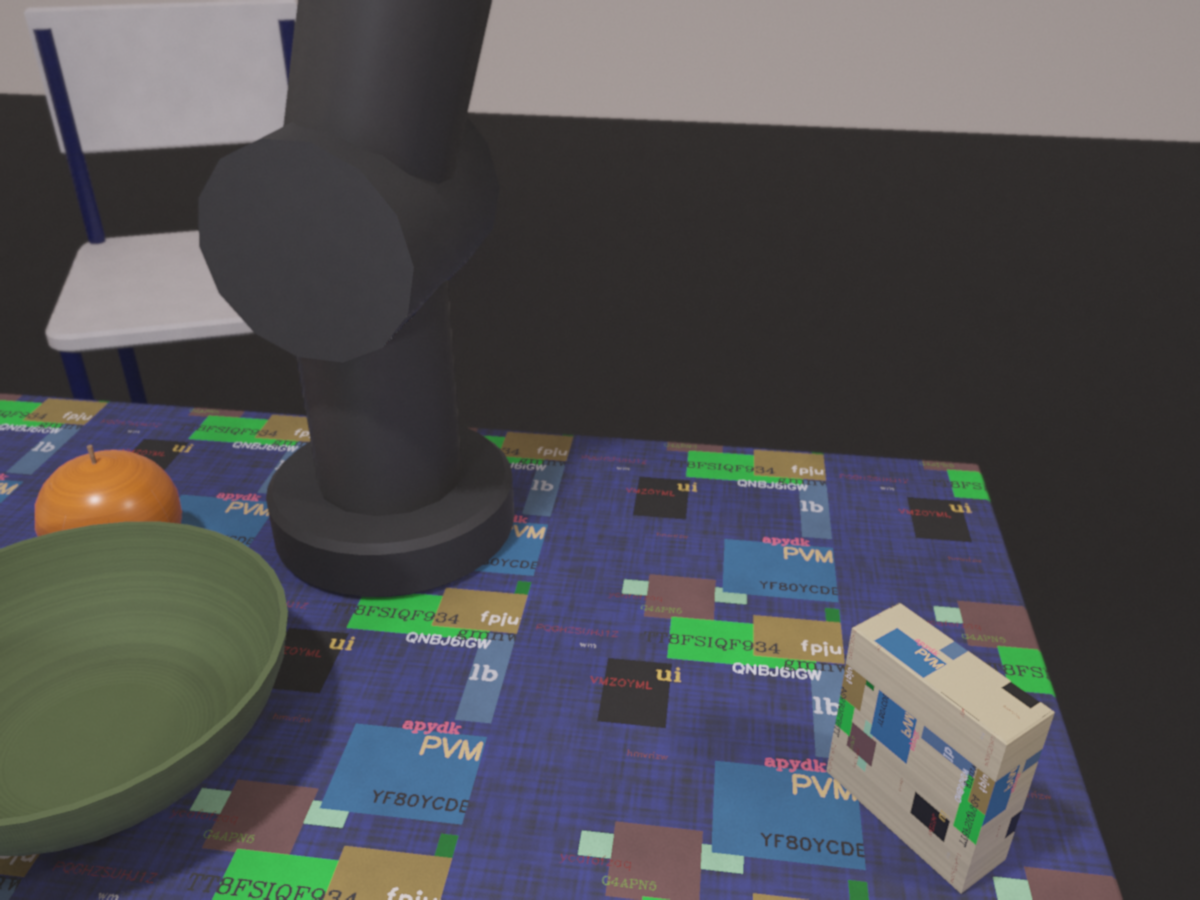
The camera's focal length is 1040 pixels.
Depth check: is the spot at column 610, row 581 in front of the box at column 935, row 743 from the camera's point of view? no
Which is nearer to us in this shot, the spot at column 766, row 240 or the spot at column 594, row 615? the spot at column 594, row 615
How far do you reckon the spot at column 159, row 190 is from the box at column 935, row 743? 368.2cm
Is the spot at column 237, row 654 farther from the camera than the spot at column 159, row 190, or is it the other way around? the spot at column 159, row 190
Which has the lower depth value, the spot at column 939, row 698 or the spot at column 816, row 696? the spot at column 939, row 698
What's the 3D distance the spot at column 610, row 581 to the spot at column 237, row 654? 19.0cm
